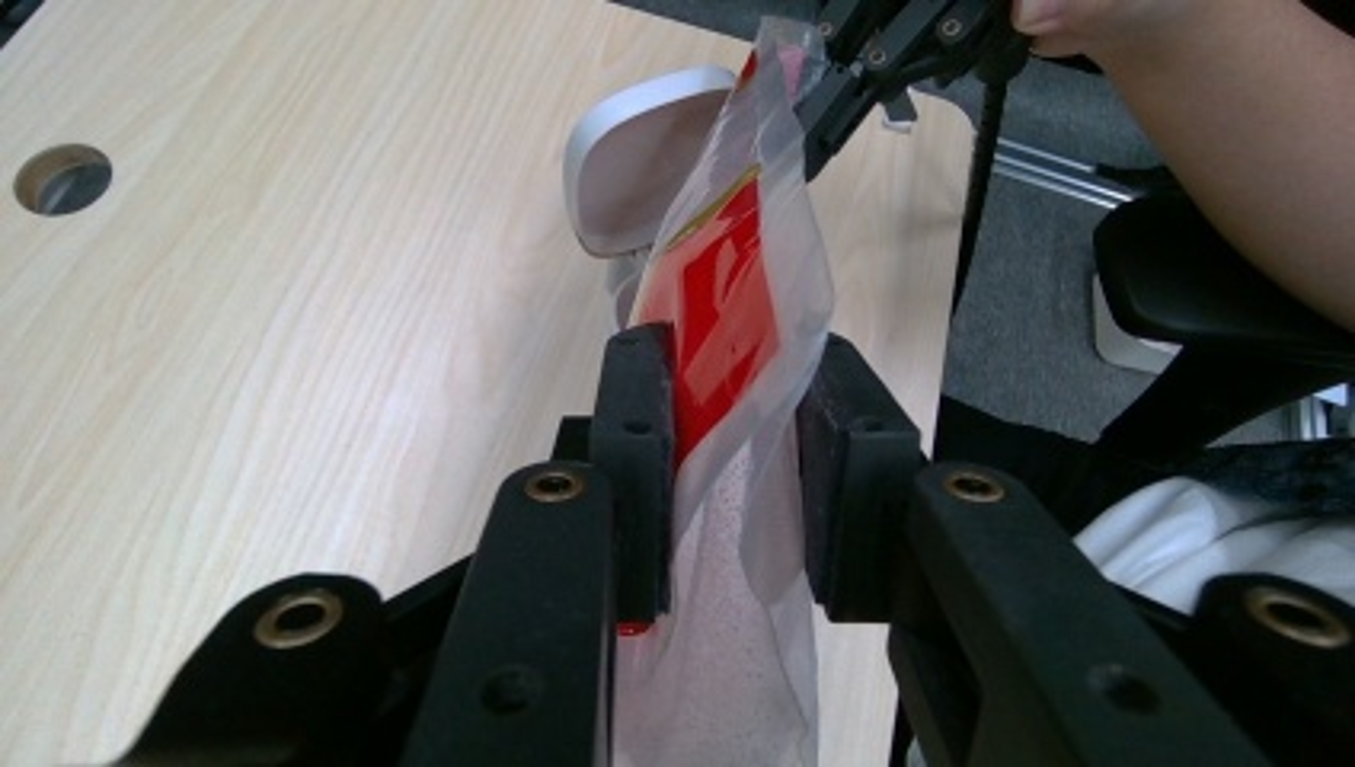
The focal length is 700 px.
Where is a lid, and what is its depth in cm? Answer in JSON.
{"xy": [637, 139], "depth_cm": 23.5}
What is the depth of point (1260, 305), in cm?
36.9
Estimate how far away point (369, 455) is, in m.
0.35
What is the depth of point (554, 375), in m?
0.38
